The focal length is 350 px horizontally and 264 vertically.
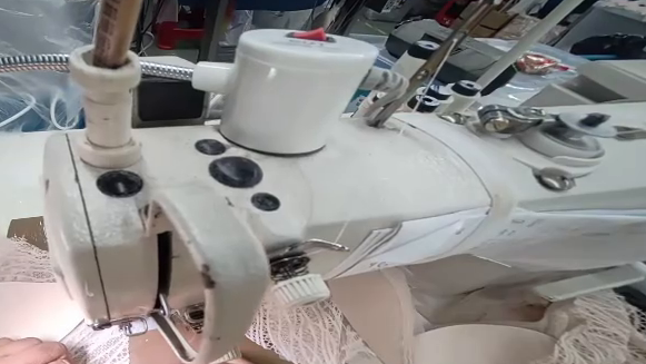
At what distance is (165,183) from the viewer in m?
0.095

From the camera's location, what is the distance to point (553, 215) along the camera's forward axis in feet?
0.618

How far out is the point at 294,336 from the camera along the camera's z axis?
0.260 meters

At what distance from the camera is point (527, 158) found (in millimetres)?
187

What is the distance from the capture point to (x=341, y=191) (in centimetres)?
12.7

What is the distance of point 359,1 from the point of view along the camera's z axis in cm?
197.4

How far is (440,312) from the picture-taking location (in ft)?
1.205

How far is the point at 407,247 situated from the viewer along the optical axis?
151 millimetres
